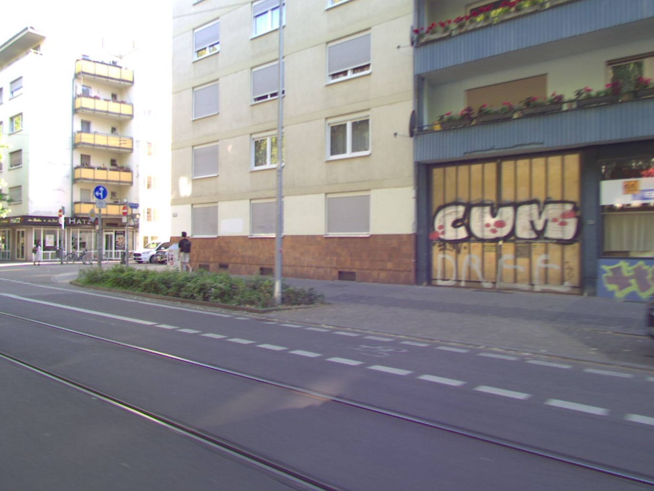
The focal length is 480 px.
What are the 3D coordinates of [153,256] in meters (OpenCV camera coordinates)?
(-12.78, 0.77, 34.53)

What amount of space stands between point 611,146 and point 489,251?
13.0ft

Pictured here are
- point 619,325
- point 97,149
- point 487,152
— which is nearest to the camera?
point 619,325

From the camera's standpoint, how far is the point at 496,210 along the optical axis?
1435cm

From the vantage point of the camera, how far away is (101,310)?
11.2 metres

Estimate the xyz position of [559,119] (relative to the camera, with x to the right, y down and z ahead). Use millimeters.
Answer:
(5904, -3140, 12860)

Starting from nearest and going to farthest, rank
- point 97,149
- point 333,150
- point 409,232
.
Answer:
1. point 409,232
2. point 333,150
3. point 97,149

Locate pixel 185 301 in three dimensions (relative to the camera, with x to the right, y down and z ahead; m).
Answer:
(-3.93, 1.51, 13.17)

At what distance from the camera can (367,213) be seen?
55.7 ft

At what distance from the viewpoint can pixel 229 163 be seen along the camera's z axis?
21.0 metres

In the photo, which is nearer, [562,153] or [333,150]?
[562,153]

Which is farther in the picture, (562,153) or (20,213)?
(20,213)

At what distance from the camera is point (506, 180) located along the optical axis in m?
14.3

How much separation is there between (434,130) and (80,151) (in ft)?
106

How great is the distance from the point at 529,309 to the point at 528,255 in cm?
331

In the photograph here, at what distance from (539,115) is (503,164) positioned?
1.67 m

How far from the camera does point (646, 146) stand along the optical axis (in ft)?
40.4

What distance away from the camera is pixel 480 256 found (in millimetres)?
14726

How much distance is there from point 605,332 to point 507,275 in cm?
546

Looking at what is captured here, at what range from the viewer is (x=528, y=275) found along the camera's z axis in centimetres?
1395

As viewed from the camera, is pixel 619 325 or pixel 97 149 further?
pixel 97 149

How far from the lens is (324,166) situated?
17.9 m

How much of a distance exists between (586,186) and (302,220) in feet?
30.8
